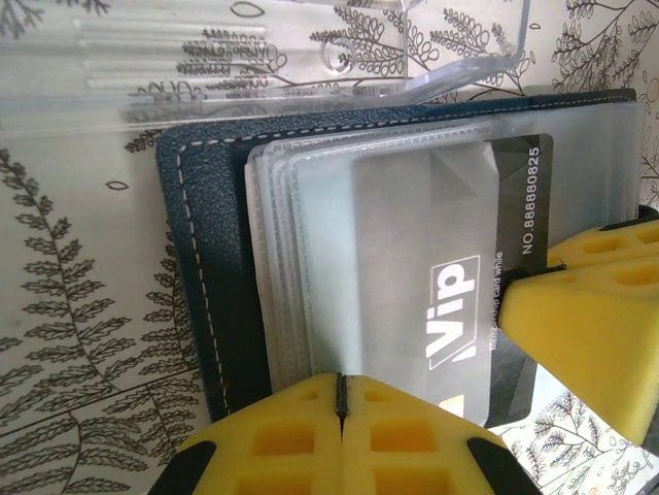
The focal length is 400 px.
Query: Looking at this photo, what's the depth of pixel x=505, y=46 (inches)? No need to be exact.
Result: ~4 in
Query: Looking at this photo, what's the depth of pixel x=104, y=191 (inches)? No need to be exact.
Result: ~3 in
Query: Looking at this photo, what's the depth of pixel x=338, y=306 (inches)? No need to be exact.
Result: ~3 in
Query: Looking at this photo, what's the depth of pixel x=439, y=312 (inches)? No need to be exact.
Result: ~4 in
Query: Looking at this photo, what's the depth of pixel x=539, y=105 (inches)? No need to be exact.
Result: ~5 in
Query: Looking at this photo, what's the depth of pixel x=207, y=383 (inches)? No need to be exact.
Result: ~3 in
